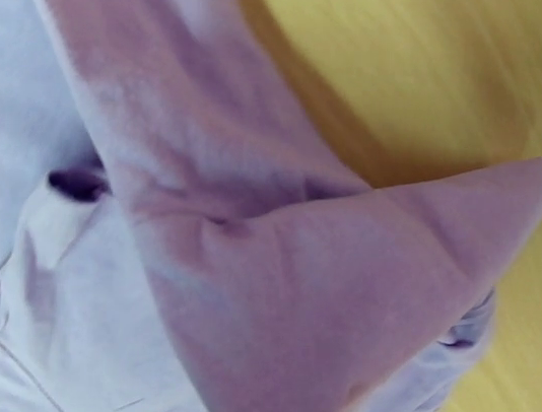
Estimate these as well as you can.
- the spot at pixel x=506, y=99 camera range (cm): 17.4
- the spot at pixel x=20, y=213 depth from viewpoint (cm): 13.2
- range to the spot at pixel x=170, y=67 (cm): 13.5
